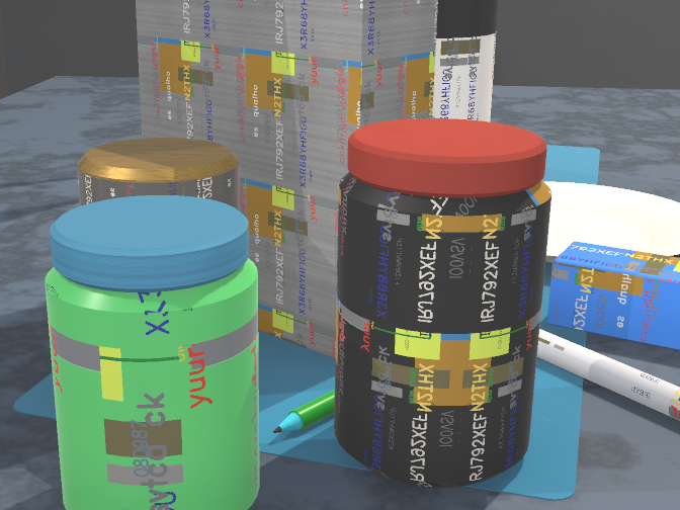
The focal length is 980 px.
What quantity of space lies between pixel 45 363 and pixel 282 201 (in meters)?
0.145

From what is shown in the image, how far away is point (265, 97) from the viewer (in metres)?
0.486

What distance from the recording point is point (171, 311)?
1.022 ft

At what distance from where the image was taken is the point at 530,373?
15.25 inches

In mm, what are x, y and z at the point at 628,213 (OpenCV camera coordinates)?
(214, -31, 734)

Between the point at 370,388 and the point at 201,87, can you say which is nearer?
the point at 370,388

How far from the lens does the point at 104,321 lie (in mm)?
312

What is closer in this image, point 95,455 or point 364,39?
point 95,455

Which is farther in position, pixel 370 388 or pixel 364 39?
pixel 364 39

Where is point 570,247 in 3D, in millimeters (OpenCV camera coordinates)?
(130, -4, 558)

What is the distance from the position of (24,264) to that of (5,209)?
0.448 ft

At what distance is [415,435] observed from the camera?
0.374 metres

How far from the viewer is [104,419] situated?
0.324 meters

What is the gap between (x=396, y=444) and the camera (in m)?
0.378

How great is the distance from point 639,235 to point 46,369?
16.67 inches

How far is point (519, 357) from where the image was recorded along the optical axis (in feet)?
1.232

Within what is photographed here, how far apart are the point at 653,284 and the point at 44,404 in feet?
1.022

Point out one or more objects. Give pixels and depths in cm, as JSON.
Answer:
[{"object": "jar", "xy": [439, 298], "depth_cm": 35.5}, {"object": "marker", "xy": [634, 384], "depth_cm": 45.5}]
